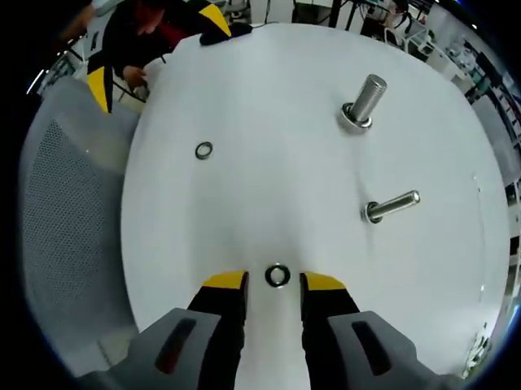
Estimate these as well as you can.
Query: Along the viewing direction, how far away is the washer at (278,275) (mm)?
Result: 123 mm
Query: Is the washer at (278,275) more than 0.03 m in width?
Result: nope
